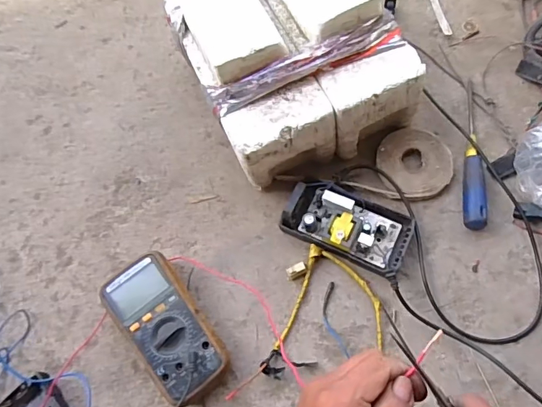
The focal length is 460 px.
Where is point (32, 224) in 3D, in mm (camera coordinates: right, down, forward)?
(-341, 29, 691)

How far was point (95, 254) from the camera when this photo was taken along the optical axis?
66.0 cm

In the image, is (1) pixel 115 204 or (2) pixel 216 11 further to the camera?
(1) pixel 115 204

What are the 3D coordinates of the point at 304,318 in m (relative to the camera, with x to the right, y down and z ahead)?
(0.044, 0.148, 0.595)

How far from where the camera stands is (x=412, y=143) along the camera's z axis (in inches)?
25.99

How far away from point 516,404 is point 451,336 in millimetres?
107

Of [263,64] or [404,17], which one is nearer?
[263,64]

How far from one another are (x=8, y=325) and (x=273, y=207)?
37.8cm

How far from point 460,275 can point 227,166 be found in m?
0.363

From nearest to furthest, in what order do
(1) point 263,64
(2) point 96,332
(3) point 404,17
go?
(1) point 263,64 → (2) point 96,332 → (3) point 404,17

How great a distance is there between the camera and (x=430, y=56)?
2.387 feet

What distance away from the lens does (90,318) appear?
62.8 centimetres

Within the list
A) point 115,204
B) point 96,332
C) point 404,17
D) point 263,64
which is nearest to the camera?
point 263,64

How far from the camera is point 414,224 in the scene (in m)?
0.607

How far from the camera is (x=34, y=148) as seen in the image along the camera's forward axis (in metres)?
0.735

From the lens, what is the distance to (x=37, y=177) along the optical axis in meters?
0.717

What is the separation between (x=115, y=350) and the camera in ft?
1.992

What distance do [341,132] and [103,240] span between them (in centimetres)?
36.5

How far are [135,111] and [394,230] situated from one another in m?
0.446

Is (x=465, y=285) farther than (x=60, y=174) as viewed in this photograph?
No

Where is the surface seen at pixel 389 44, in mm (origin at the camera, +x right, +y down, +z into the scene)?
(154, -205, 570)

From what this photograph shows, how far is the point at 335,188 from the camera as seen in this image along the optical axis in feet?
2.046

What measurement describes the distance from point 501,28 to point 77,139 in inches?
28.26
